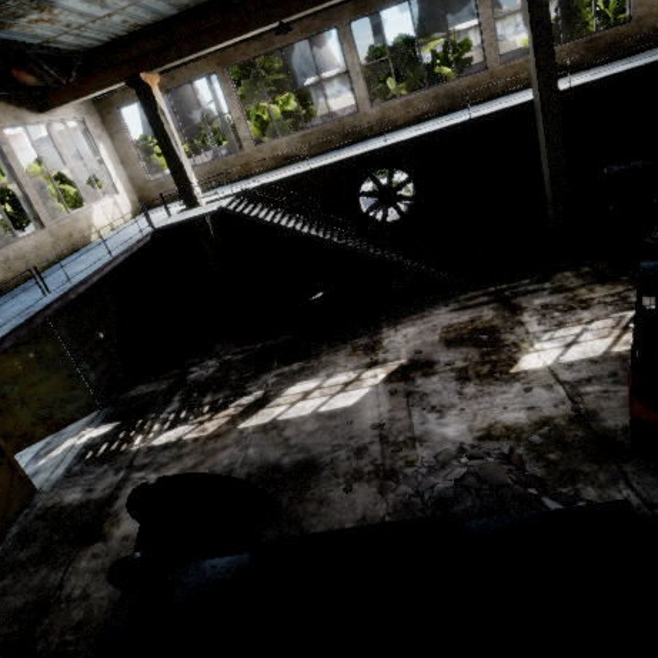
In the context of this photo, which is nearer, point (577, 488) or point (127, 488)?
point (577, 488)

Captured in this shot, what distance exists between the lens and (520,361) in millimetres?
9262

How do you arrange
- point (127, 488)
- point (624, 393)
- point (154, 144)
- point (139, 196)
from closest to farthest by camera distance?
point (624, 393), point (127, 488), point (139, 196), point (154, 144)

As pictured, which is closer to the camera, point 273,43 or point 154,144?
point 273,43

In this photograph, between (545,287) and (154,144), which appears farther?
(154,144)

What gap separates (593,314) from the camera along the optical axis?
9.87 metres

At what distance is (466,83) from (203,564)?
14.5 m

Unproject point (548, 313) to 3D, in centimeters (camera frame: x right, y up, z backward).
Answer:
(488, 39, -1039)

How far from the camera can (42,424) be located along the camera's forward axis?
1209 centimetres

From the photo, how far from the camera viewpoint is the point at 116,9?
1115 cm

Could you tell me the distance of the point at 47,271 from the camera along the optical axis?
1093cm

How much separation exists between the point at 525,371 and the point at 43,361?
11.4 meters

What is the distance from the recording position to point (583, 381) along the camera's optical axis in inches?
327

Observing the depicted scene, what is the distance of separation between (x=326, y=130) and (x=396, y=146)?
10.5ft

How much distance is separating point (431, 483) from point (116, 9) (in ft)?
44.5

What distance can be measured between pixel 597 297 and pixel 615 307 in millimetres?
568

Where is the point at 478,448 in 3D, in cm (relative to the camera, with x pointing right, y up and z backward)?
(237, -187, -761)

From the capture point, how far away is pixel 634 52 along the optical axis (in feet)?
43.2

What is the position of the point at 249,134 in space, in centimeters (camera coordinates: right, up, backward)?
(-271, 660, -1481)

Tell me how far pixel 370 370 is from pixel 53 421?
8584 millimetres

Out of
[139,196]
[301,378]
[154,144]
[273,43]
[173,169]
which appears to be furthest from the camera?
[154,144]

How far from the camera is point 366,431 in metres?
8.84

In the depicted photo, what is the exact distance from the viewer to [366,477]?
7.90 m
